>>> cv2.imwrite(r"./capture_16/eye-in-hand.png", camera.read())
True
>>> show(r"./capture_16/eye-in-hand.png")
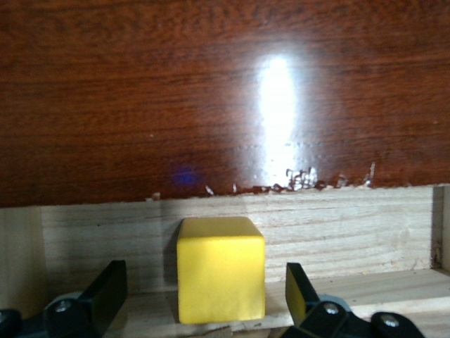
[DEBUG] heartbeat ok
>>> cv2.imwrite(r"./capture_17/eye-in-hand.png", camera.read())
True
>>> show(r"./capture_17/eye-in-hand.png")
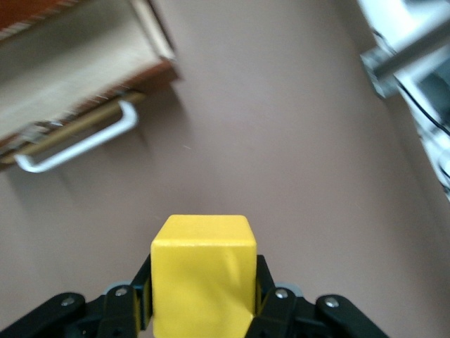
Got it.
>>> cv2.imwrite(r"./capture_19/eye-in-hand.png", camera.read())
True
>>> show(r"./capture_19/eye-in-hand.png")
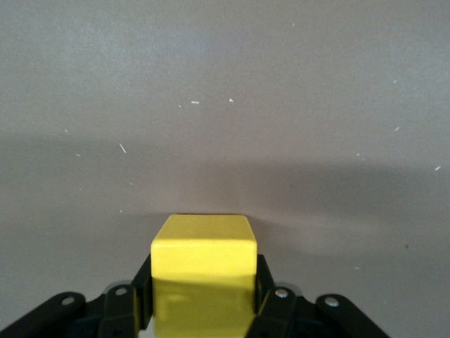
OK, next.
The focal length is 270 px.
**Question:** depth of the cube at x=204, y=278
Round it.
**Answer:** 0.13 metres

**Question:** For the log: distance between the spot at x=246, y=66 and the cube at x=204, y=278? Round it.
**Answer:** 0.12 metres

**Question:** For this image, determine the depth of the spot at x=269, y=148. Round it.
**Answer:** 0.17 metres

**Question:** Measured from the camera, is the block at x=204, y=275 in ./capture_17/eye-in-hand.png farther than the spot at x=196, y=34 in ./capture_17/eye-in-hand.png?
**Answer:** no

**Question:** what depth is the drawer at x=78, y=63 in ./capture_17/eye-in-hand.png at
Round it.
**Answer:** 0.39 metres

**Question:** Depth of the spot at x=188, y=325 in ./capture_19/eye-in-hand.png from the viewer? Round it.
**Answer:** 0.13 metres

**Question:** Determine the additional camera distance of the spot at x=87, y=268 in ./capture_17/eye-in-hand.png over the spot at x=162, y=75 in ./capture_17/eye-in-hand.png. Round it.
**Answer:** 0.17 metres

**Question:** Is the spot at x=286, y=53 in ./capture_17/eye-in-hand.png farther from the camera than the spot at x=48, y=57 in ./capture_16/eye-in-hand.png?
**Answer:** yes

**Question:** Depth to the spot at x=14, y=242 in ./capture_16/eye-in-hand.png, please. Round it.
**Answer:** 0.16 metres

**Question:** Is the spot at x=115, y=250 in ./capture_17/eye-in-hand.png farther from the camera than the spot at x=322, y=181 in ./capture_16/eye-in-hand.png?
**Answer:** yes

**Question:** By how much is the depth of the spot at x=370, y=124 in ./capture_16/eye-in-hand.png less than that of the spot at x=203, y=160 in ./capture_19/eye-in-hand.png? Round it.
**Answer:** 0.06 metres

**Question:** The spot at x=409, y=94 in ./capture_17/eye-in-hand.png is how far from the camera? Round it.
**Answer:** 0.49 metres

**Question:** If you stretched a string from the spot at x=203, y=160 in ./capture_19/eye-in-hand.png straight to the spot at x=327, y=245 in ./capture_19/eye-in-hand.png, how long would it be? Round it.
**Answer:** 0.10 metres

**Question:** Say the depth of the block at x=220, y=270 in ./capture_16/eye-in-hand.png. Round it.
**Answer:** 0.15 metres

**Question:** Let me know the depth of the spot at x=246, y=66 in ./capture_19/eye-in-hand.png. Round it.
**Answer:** 0.16 metres

